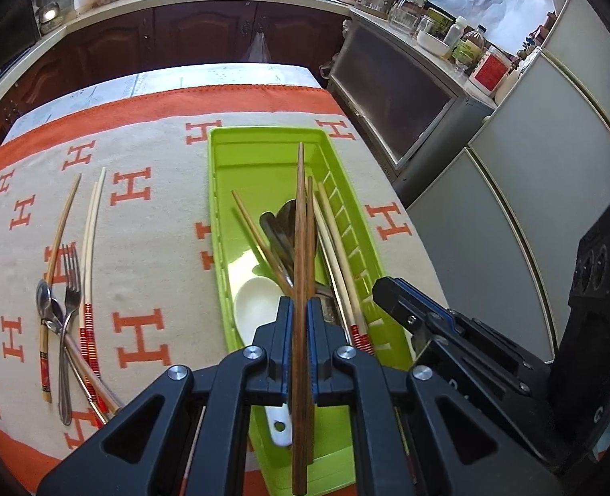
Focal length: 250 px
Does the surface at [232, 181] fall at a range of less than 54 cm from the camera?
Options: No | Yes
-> Yes
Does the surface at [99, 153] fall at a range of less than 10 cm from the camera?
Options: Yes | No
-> No
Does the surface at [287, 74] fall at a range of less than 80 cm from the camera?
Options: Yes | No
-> Yes
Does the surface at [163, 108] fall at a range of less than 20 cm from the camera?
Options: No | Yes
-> No
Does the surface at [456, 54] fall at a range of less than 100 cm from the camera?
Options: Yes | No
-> Yes
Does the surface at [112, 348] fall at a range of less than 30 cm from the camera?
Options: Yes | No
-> Yes
